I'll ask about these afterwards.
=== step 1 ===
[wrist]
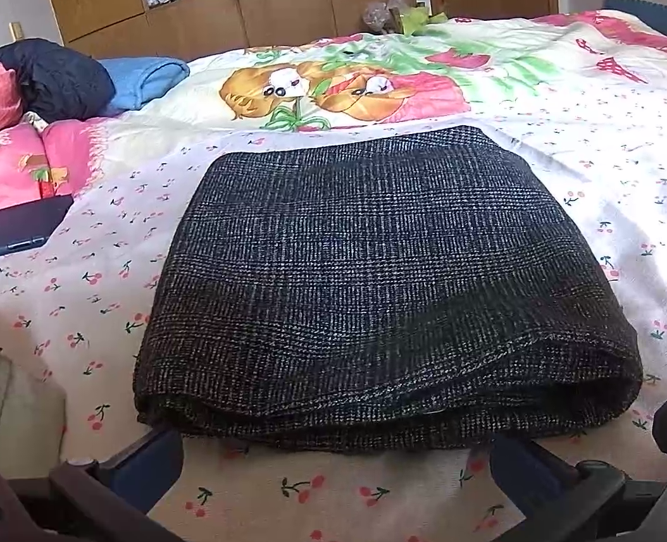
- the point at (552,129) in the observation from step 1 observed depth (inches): 17
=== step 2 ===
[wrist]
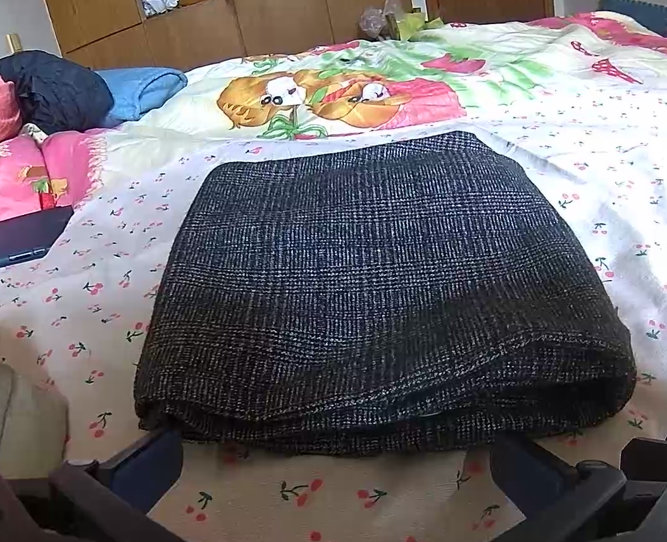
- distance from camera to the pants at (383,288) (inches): 9
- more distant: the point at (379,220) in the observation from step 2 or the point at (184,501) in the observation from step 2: point at (379,220) in the observation from step 2
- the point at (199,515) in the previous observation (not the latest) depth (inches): 7
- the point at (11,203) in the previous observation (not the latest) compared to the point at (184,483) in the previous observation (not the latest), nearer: point at (184,483) in the previous observation (not the latest)
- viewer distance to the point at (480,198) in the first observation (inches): 10
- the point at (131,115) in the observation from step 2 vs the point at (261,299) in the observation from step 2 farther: point at (131,115) in the observation from step 2
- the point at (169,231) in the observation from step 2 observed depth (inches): 15
